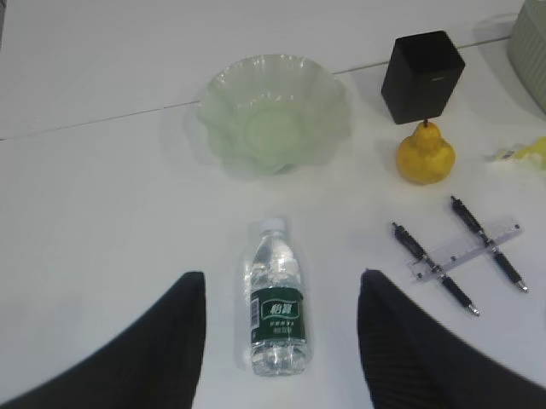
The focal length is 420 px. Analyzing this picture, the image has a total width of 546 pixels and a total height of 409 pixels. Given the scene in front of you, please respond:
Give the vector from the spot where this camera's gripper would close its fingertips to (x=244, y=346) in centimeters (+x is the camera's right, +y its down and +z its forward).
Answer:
(-3.6, 15.0, 37.0)

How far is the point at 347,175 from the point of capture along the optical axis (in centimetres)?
60.5

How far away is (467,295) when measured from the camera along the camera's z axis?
514 millimetres

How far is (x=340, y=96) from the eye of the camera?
621 mm

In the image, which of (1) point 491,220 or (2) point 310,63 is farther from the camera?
(2) point 310,63

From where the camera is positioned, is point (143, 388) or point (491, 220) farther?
point (491, 220)

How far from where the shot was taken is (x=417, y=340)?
0.083m

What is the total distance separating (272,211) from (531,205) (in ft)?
1.149

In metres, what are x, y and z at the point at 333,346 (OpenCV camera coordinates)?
(0.070, 0.181, 0.489)

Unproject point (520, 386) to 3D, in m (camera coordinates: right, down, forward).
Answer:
(0.039, 0.031, 0.067)

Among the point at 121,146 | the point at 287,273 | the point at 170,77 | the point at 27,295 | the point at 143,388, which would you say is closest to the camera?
the point at 143,388

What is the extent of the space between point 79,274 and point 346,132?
1.392 feet

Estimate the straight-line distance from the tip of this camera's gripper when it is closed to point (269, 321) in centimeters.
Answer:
34.6

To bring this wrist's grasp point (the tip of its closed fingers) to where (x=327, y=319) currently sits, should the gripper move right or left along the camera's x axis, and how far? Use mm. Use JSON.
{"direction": "right", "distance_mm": 62}

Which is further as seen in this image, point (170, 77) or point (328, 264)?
point (170, 77)

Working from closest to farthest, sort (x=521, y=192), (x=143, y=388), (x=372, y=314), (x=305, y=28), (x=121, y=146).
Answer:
1. (x=143, y=388)
2. (x=372, y=314)
3. (x=521, y=192)
4. (x=121, y=146)
5. (x=305, y=28)

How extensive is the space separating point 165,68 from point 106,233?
31.3 centimetres

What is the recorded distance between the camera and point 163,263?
54.6 centimetres

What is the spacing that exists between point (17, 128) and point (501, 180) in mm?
731

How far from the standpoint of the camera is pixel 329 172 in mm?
609

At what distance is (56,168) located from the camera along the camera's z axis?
2.056 feet

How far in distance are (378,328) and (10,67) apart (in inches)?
32.92

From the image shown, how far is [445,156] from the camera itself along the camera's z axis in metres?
0.549

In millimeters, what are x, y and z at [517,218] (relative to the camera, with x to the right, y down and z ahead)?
(325, 37, 563)

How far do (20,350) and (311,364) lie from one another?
0.341 meters

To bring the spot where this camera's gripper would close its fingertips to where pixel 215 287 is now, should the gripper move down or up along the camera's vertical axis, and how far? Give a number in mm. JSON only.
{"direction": "down", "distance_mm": 90}

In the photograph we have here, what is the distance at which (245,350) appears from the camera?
0.489m
